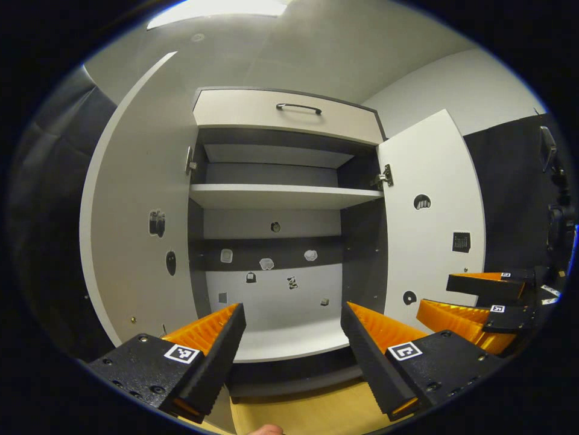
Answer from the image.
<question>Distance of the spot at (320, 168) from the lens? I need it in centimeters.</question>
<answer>74.1 cm.</answer>
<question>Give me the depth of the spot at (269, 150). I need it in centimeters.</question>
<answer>54.4 cm.</answer>
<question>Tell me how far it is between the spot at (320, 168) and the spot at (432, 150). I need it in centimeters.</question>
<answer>48.2 cm.</answer>
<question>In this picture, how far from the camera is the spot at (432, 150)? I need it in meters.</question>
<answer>0.293 m.</answer>
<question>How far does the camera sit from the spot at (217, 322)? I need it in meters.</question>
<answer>0.103 m.</answer>
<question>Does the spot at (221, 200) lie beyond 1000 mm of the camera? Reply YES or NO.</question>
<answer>NO.</answer>
